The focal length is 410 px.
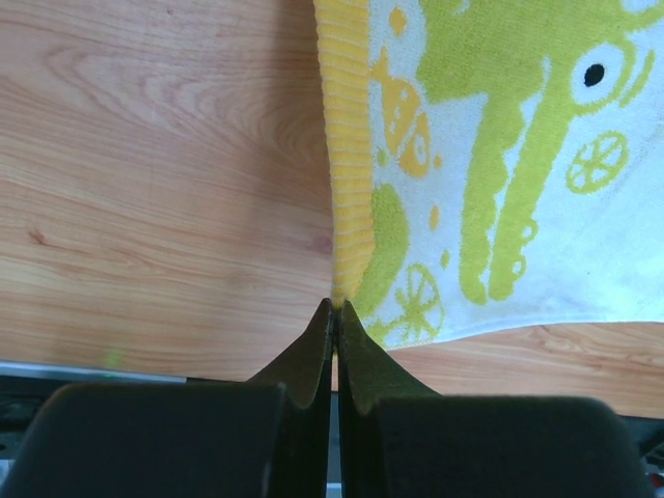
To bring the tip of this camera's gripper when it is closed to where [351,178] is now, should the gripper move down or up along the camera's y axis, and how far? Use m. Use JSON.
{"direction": "up", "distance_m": 0.049}

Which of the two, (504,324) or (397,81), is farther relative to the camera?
(504,324)

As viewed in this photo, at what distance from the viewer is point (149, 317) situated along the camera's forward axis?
217 mm

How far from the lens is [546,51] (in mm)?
165

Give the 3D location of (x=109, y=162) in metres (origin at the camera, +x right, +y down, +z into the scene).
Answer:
(-0.095, -0.037, 0.165)

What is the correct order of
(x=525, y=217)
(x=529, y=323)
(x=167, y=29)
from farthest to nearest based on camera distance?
(x=529, y=323), (x=525, y=217), (x=167, y=29)

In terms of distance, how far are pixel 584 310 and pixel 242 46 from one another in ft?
0.82

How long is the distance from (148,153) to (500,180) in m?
0.16

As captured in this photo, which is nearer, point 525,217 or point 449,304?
point 525,217

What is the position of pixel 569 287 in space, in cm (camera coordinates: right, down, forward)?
(14.0, 2.2, 24.5)

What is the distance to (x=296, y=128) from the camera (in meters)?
0.17

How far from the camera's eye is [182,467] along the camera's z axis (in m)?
0.03

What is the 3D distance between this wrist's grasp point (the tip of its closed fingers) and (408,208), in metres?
0.07

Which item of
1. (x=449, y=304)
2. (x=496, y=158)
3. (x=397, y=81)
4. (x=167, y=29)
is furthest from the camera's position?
(x=449, y=304)

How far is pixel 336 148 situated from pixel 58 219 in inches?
5.03

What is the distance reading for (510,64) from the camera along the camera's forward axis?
0.17 meters

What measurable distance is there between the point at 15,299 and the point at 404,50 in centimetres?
21.5

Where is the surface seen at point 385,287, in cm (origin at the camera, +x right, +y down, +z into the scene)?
(2.4, 1.9, 21.4)

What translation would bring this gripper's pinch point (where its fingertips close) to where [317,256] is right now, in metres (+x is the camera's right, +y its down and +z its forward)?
(-0.010, -0.018, 0.062)

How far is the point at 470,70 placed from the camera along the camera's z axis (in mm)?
164

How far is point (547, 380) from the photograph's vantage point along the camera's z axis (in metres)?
0.32

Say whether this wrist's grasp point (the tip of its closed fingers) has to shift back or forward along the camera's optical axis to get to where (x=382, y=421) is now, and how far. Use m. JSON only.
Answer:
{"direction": "back", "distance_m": 0.114}

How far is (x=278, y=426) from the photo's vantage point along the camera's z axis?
1.33 inches

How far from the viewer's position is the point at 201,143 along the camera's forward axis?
16.7 centimetres

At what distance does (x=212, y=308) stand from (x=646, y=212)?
0.25 meters

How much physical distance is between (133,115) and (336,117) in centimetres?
7.9

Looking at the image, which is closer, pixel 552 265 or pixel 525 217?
pixel 525 217
